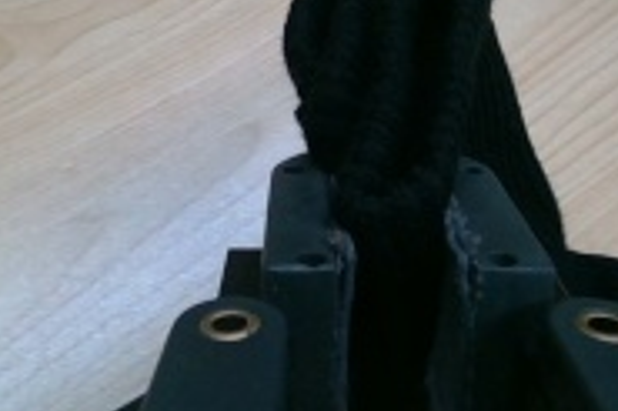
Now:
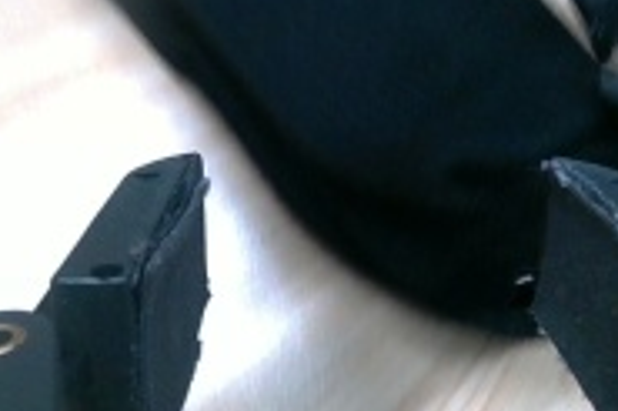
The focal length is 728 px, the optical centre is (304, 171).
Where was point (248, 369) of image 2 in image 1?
out of view
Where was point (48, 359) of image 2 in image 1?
on the gripper
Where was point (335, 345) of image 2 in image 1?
out of view
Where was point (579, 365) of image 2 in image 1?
on the gripper
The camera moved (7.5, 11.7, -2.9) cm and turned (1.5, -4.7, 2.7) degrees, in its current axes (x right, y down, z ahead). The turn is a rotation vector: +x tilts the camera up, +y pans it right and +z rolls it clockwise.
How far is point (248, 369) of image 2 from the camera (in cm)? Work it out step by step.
In image 1: out of view, so can't triangulate
Depth by eye ≈ 13.0 cm
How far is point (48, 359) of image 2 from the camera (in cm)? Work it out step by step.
In image 1: it moves with the camera, so can't triangulate
Depth by eye ≈ 6.4 cm
